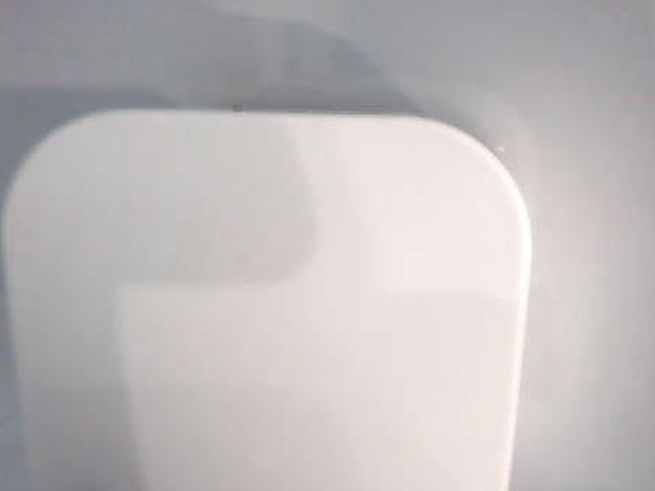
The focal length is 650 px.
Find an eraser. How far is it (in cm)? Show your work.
Location: (266, 358)
Edges: (19, 370), (520, 370)
Apparent size = 520 - 19 = 501 px
Physical size ≈ 6.2 cm
Distance from the camera = focal length × physical size / apparent size = 650 × 6.2 / 501 = 8.0 cm
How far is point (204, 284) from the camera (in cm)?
7.7
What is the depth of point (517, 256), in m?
0.079
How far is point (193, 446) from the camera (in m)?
0.082
